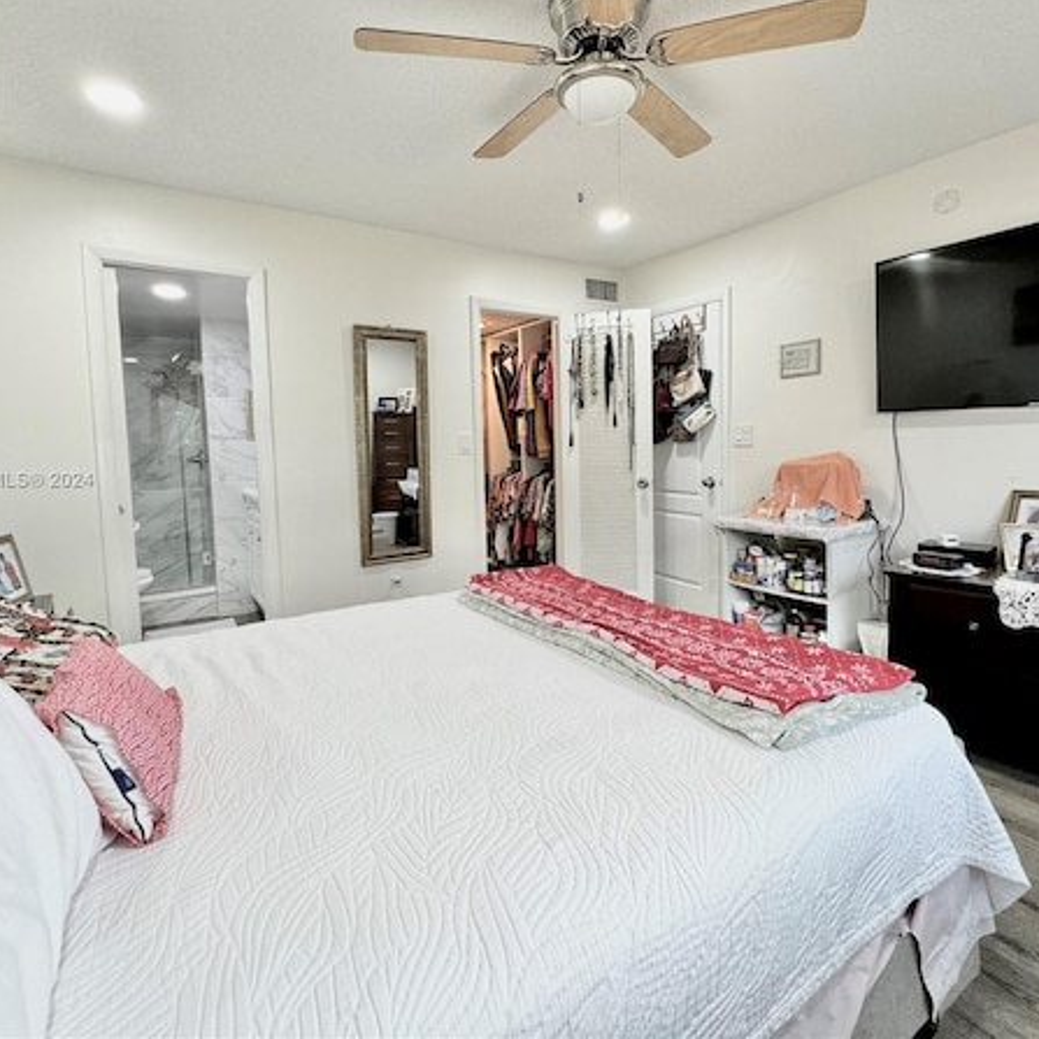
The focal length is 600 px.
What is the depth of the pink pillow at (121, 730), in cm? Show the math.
Edge pixels: (63, 657), (168, 824)
Real size ≈ 32.8 cm
Size in pixels = √((168 - 63)² + (824 - 657)²) = 197 px
Distance from the camera = focal length · real size / size in pixels = 600 · 32.8 / 197 = 99.9 cm
